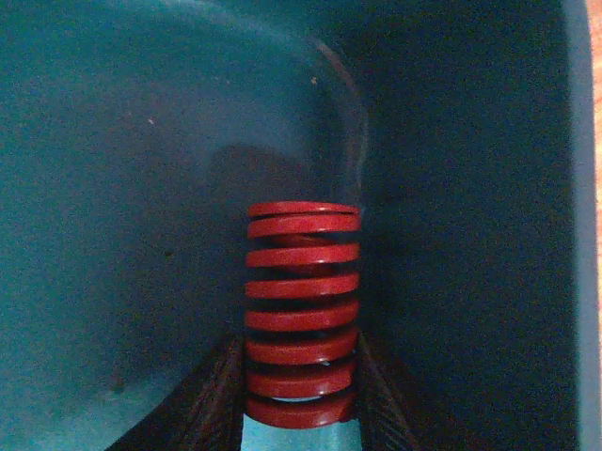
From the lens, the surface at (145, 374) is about 4 inches away.
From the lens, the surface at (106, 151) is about 4 inches away.
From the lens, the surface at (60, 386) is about 4 inches away.
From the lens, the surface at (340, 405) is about 3 inches away.
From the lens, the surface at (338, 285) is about 3 inches away.
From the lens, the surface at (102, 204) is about 4 inches away.
